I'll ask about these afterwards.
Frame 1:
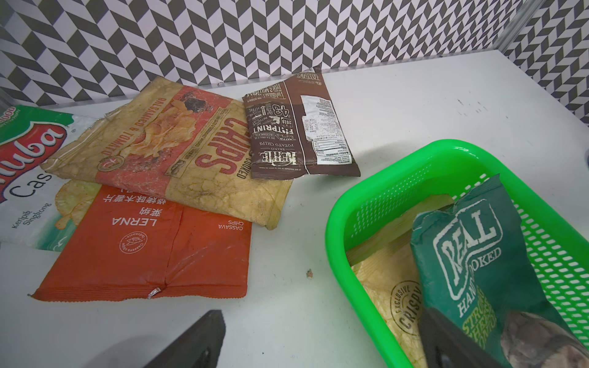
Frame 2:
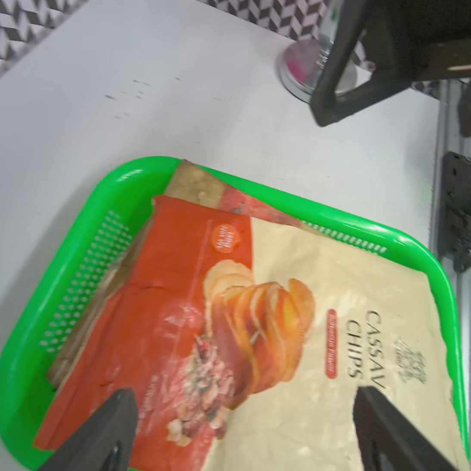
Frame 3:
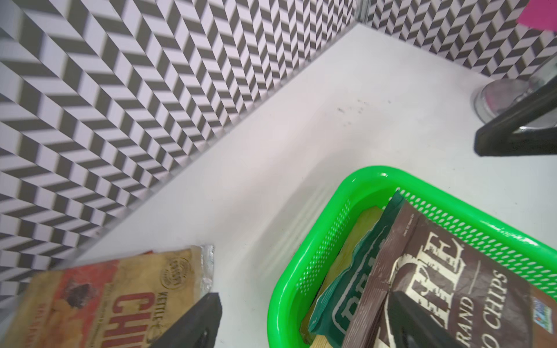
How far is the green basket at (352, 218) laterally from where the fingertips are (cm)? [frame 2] right: 13.7
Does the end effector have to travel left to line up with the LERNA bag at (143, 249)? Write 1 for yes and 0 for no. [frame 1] 1
